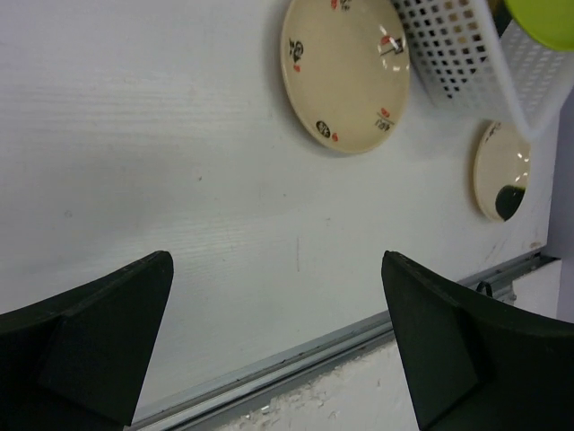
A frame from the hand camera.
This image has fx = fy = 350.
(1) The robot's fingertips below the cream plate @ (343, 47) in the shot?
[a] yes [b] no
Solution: a
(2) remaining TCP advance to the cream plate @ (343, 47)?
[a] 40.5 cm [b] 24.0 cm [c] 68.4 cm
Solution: b
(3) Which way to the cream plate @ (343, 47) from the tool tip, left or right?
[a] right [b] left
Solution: a
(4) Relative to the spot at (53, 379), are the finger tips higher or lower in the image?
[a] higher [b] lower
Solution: a
